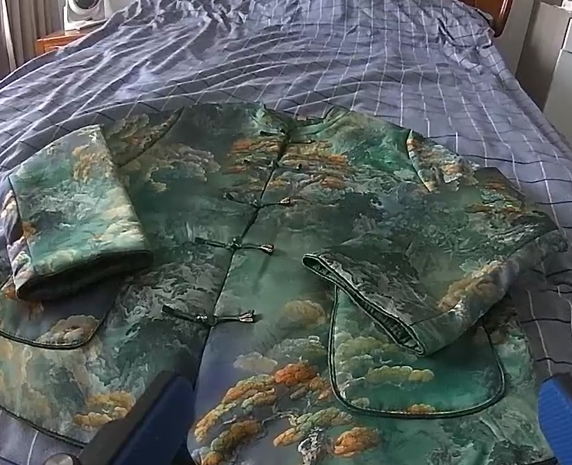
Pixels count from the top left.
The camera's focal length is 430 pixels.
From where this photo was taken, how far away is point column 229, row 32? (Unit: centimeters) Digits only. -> 137
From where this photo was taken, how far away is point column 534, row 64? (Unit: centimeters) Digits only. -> 165
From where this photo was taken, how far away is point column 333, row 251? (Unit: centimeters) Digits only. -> 38
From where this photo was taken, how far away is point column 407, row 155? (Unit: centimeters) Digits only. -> 59
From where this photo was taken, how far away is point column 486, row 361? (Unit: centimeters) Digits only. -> 30
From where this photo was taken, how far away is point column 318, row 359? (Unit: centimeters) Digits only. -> 31
